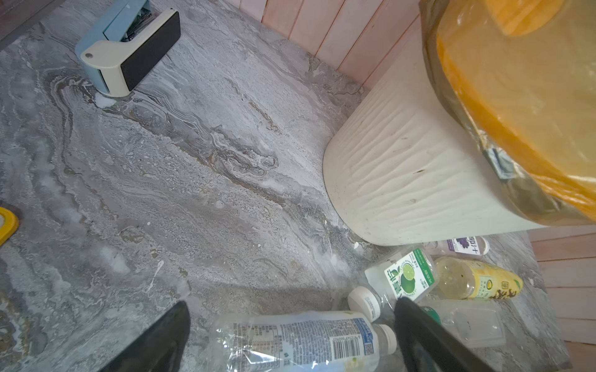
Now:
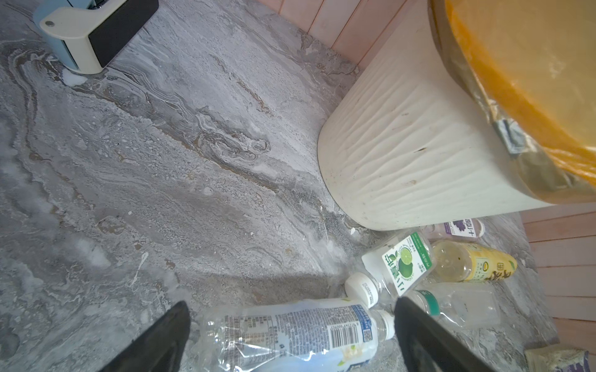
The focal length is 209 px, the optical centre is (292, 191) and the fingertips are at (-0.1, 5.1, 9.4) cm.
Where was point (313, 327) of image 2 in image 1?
[316, 338]
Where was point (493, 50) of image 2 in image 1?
[480, 88]
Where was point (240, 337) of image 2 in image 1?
[247, 345]
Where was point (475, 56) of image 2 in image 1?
[464, 92]
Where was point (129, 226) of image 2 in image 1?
[147, 236]
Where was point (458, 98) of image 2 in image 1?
[452, 127]
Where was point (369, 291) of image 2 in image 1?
[371, 305]
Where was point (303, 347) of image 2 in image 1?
[306, 357]
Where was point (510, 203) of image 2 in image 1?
[506, 223]
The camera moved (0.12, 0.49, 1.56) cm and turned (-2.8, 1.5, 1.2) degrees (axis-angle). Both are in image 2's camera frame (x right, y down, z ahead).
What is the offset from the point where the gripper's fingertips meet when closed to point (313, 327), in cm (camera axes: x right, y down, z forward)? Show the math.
In image 1: (316, 338)
Lens distortion: small
Without the rotation = (316, 338) rotated by (2.8, -1.5, -1.2) degrees = (313, 322)
Parallax in y = 322 − 327 = -5 px, too small to triangulate
Depth by eye ≈ 19.2 cm
Right of the camera ≈ 2.0 cm
Down from the camera ≈ 11.7 cm
Offset = (right, down, depth) − fingertips = (2.0, 11.7, 19.2) − (-0.1, 5.1, 9.4) = (2.1, 6.6, 9.8) cm
Would the fingertips close on that exact spot? no
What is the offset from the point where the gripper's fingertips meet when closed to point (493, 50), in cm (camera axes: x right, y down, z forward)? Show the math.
In image 1: (480, 88)
Lens distortion: small, but non-square pixels can throw off triangulation
Depth by eye ≈ 13.1 cm
Right of the camera ≈ 12.6 cm
Down from the camera ≈ -8.3 cm
Offset = (right, down, depth) − fingertips = (12.6, -8.3, 13.1) − (-0.1, 5.1, 9.4) = (12.7, -13.4, 3.7) cm
Would the fingertips close on that exact spot? no
